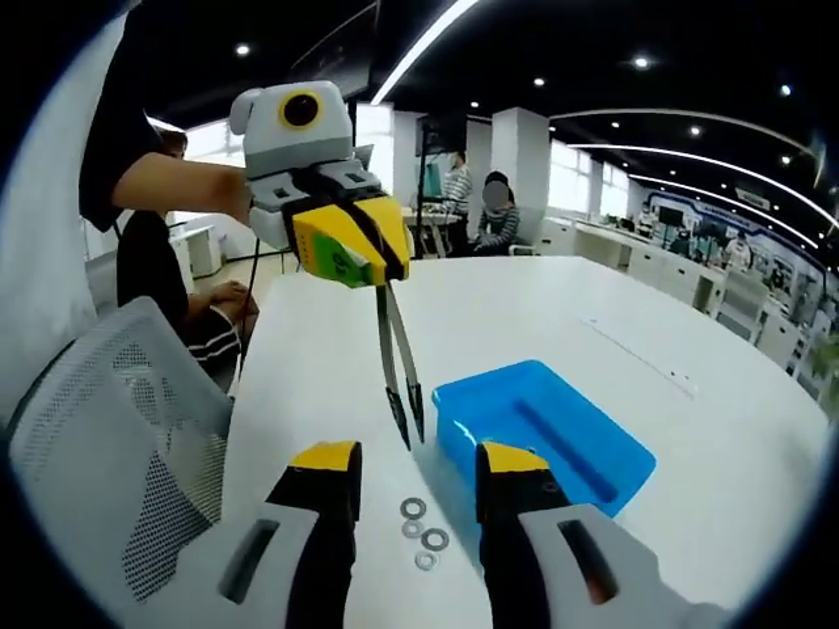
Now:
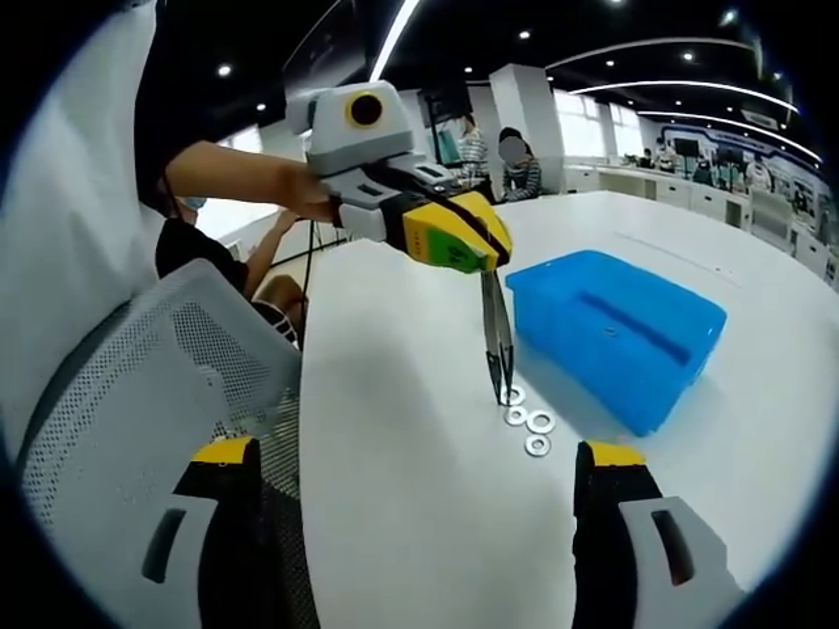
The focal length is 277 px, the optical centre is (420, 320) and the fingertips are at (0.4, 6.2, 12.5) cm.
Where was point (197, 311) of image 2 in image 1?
[137, 352]
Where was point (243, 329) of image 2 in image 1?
[179, 374]
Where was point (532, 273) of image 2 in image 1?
[467, 385]
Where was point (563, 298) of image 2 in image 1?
[493, 410]
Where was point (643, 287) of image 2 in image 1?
[577, 412]
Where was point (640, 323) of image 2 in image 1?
[568, 444]
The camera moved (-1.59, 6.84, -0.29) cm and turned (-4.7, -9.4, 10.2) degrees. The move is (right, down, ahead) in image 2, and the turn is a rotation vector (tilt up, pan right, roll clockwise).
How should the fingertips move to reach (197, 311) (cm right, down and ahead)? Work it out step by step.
In image 1: (137, 352)
Lens distortion: too large to triangulate
Estimated depth ≈ 19.9 cm
Right of the camera ≈ -21.1 cm
Down from the camera ≈ -0.9 cm
Offset = (right, down, depth) - fingertips = (-21.1, -0.9, 19.9) - (0.4, 6.2, 12.5) = (-21.5, -7.1, 7.4) cm
Would closing now pinch that exact spot? no
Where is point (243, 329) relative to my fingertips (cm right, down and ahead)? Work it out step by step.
In image 1: (179, 374)
Lens distortion: too large to triangulate
Estimated depth ≈ 24.2 cm
Right of the camera ≈ -18.2 cm
Down from the camera ≈ 0.9 cm
Offset = (right, down, depth) - fingertips = (-18.2, 0.9, 24.2) - (0.4, 6.2, 12.5) = (-18.6, -5.3, 11.7) cm
Would closing now pinch that exact spot? no
